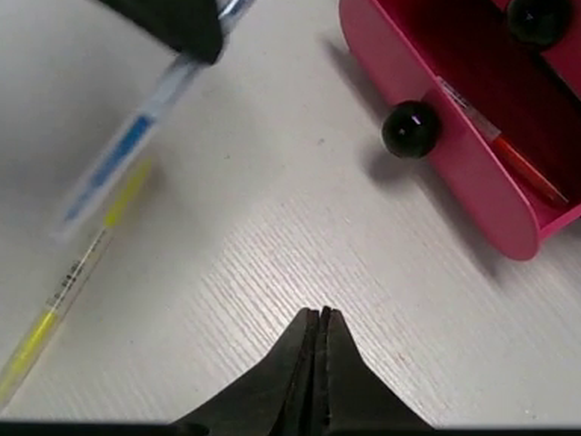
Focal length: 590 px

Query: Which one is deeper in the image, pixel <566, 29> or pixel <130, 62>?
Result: pixel <130, 62>
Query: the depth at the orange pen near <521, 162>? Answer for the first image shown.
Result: 32.9 cm
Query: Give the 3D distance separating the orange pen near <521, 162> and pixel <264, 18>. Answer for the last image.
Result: 17.7 cm
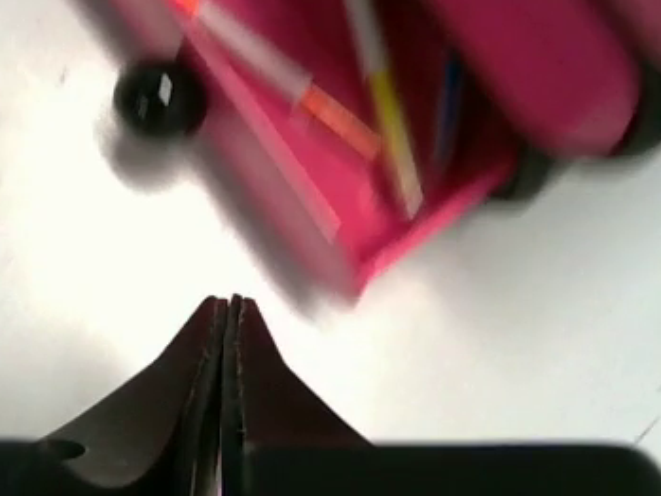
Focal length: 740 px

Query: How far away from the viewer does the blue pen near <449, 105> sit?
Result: 27.2 cm
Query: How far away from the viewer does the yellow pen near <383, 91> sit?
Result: 26.8 cm
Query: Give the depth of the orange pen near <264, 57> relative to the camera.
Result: 26.6 cm
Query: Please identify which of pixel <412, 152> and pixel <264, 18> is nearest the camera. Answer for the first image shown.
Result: pixel <412, 152>
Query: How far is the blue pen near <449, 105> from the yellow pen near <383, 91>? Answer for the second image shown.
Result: 2.5 cm
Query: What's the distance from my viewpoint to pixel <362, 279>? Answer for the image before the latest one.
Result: 31.0 cm
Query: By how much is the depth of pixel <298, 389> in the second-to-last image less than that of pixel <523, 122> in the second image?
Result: 14.0 cm
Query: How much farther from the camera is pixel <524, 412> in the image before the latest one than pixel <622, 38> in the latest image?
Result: 10.2 cm
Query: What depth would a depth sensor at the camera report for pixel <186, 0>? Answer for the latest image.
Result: 26.0 cm
